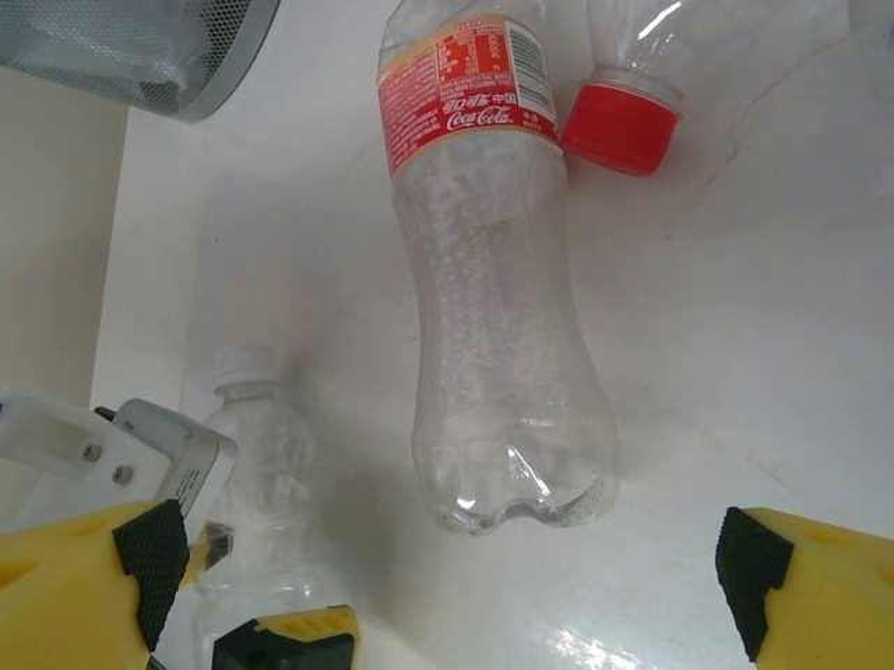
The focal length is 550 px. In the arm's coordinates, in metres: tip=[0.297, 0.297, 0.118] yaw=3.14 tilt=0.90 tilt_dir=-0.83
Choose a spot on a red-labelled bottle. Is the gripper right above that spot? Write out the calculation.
Red-labelled bottle: pixel (489, 321)
Going straight down, the gripper lands at: (663, 480)
Error right in the image ≈ -0.032 m
Error up in the image ≈ 0.047 m
Image right, in the arm's axes = (cos(yaw), sin(yaw)) = (cos(3.14), sin(3.14)) = (-1.000, 0.002)
Image up, in the arm's axes = (-sin(yaw), cos(yaw)) = (-0.002, -1.000)
Move = error right × image right + error up × image up = -0.032 × (-1.000, 0.002) + 0.047 × (-0.002, -1.000) = (0.032, -0.047) m
Goal = tip + move = (0.297, 0.297) + (0.032, -0.047) = (0.329, 0.250) m
Distance to move = √(0.032² + (-0.047)²) = 0.057 m
Lined up (within 0.02 m)? 0.057 ≥ 0.02, so no
